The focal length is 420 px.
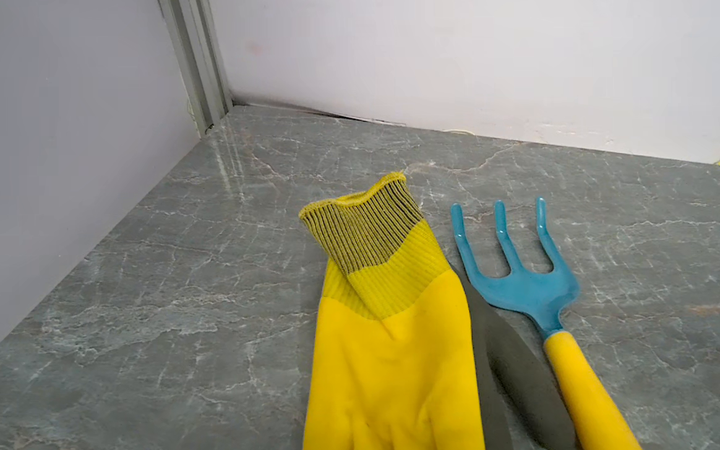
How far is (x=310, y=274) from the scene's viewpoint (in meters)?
0.285

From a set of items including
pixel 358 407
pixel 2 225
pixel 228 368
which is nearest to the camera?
pixel 358 407

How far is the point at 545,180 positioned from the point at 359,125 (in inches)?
7.61

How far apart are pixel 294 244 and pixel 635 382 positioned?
0.233m

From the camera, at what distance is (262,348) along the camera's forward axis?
0.244 meters

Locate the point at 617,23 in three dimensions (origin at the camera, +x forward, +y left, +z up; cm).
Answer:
(36.6, -23.4, 17.1)

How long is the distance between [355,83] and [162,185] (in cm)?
21.1

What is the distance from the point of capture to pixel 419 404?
184 mm

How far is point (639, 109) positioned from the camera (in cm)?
39.7

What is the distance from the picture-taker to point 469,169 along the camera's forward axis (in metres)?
0.377

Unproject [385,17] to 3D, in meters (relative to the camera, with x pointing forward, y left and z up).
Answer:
(0.419, -0.028, 0.185)

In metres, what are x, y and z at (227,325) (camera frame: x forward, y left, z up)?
(0.259, 0.077, -0.057)

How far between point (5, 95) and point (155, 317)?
0.524ft

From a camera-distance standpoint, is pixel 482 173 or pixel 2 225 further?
pixel 482 173

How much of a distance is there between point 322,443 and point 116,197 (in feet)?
0.919

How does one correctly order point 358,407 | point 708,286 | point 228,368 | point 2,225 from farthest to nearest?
point 2,225 → point 708,286 → point 228,368 → point 358,407

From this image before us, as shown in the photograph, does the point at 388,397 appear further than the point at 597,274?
No

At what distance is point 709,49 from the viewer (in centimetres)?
35.6

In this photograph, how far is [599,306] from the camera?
9.87 inches

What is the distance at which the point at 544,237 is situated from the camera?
0.956 ft

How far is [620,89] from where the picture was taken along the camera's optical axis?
0.393 metres

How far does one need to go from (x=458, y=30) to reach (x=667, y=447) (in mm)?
363

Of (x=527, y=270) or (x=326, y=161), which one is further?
(x=326, y=161)
